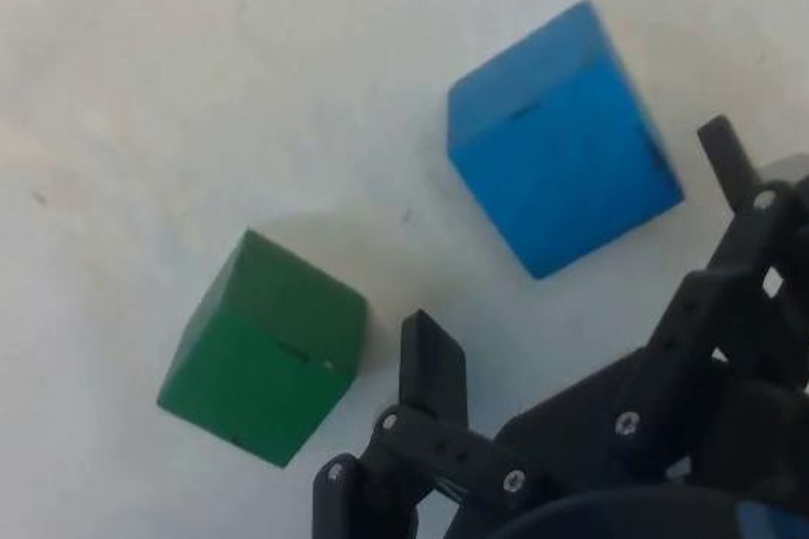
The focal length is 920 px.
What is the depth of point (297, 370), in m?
0.292
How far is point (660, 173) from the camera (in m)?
0.251
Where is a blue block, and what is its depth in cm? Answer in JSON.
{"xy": [555, 146], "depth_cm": 24.7}
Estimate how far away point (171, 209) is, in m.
0.315
